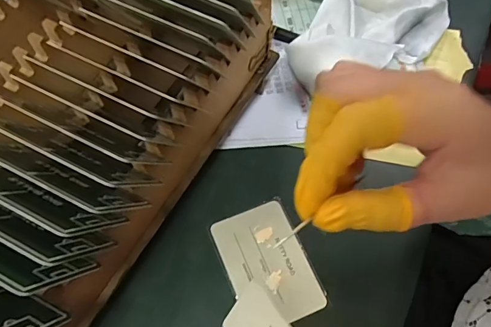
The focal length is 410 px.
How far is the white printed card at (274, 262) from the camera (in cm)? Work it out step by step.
Edge pixels: (242, 212), (292, 322)
Physical size ≈ 8.4 cm
Size in the image = √((292 − 242)² + (322 − 212)²) = 121 px
Depth = focal length × physical size ÷ size in the image = 410 × 8.4 ÷ 121 = 28.5 cm
